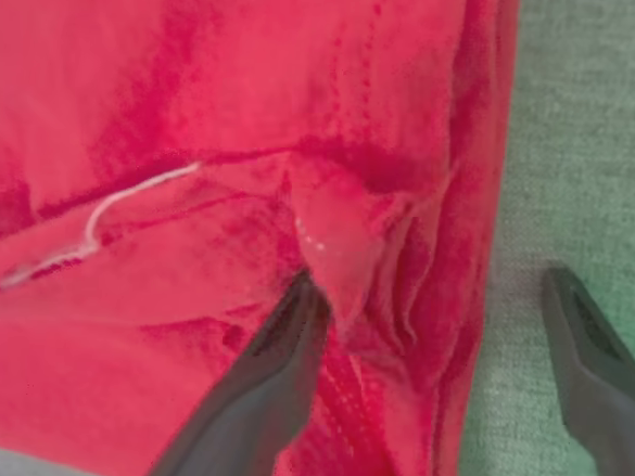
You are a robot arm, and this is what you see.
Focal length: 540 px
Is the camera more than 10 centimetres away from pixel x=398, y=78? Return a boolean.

false

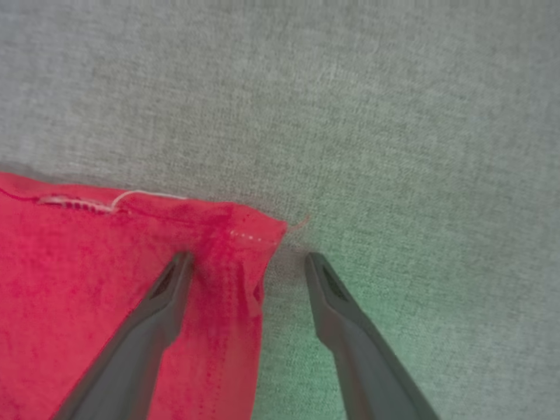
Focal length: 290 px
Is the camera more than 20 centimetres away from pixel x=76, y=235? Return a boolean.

false

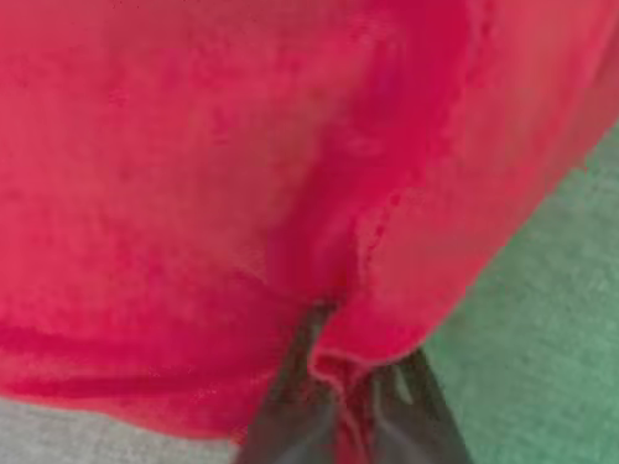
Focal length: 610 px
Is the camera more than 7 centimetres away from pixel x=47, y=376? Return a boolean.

true

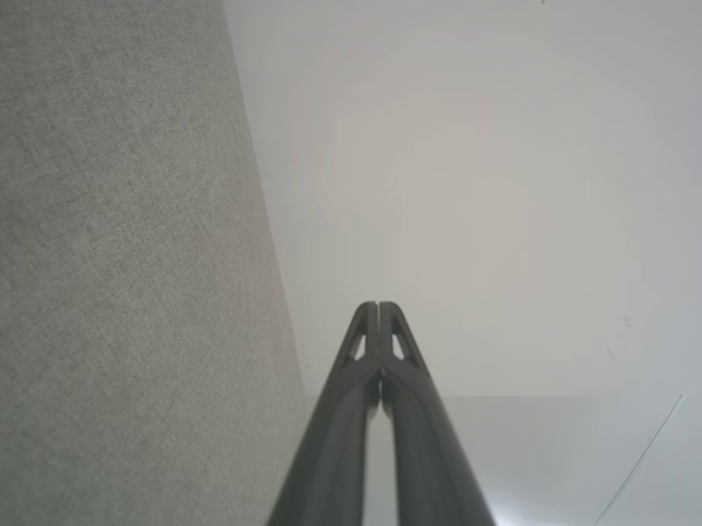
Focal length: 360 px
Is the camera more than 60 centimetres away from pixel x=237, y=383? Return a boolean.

false

